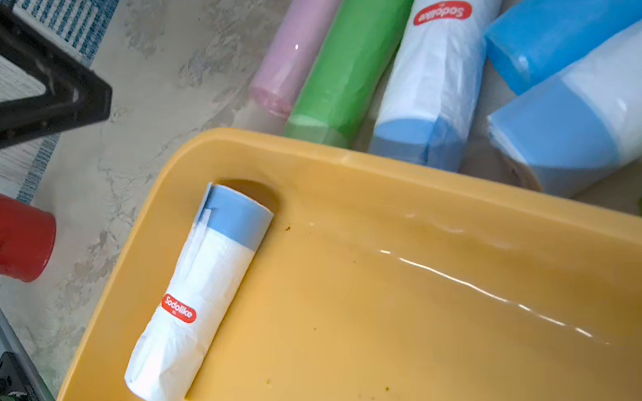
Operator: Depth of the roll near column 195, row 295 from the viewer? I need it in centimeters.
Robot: 26.6
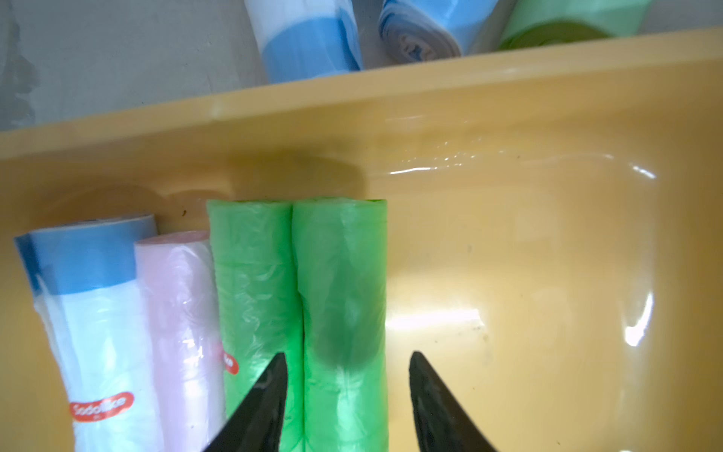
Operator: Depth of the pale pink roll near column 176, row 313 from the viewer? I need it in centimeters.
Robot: 12.1
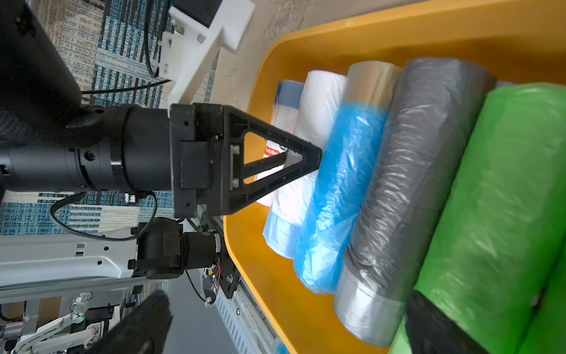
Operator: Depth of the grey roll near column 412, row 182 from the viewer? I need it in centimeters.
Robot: 12.8
